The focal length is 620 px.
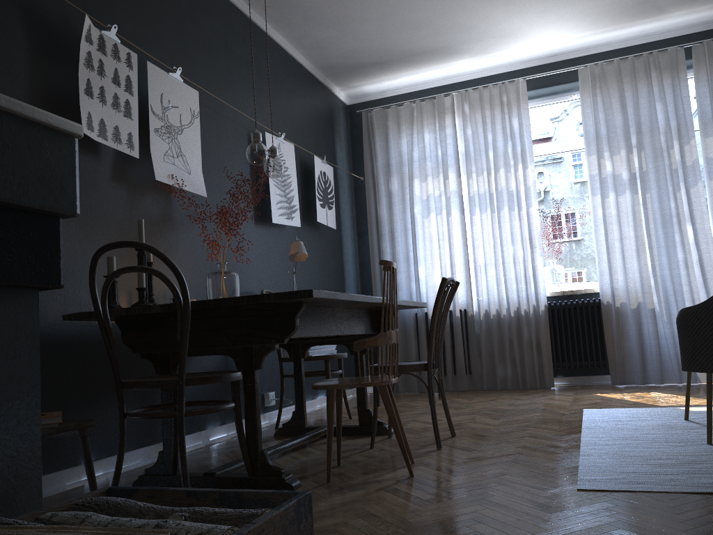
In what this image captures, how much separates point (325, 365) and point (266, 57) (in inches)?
96.8

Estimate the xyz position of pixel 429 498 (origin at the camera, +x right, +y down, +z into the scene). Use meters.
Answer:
(0.24, 0.73, 2.05)

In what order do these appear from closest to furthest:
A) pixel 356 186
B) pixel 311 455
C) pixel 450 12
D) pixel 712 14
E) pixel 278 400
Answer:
pixel 311 455, pixel 278 400, pixel 450 12, pixel 712 14, pixel 356 186

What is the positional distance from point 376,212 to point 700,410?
11.0 ft

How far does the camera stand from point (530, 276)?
5.47 m

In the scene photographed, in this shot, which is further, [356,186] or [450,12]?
[356,186]

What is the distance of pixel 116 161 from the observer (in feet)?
10.1

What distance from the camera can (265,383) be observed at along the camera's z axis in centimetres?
426

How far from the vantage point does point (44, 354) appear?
257 centimetres

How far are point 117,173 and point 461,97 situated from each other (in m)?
3.63

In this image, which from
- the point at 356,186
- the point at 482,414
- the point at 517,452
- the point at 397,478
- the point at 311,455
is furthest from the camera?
the point at 356,186

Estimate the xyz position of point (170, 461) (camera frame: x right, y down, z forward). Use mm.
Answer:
(-752, 743, 2494)

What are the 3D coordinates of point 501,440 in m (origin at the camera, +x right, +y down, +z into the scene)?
(0.71, 0.80, 3.02)

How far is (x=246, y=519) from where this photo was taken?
0.82 meters

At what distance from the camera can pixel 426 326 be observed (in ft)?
19.0

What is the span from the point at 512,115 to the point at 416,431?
3354mm

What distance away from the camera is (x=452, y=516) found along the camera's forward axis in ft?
6.02

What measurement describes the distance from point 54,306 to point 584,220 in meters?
4.62

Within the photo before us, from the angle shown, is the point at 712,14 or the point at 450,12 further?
the point at 712,14

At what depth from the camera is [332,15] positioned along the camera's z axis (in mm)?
4709

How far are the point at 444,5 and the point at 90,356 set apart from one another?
11.8 feet

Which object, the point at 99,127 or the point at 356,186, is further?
the point at 356,186

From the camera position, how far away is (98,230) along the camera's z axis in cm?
293
